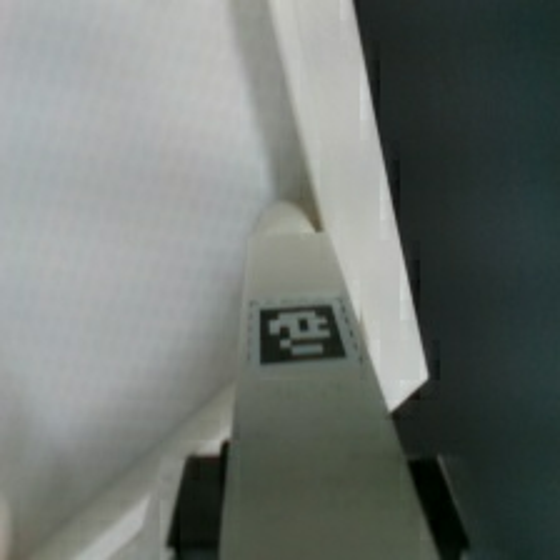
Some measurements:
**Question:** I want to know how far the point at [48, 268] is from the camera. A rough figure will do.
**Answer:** 17 centimeters

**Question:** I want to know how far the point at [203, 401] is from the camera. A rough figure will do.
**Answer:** 19 centimeters

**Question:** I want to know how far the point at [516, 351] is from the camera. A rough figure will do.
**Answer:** 20 centimeters

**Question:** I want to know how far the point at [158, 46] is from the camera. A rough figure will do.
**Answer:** 16 centimeters

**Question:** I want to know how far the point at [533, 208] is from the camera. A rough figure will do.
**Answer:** 19 centimeters

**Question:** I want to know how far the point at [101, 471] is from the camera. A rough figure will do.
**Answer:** 19 centimeters

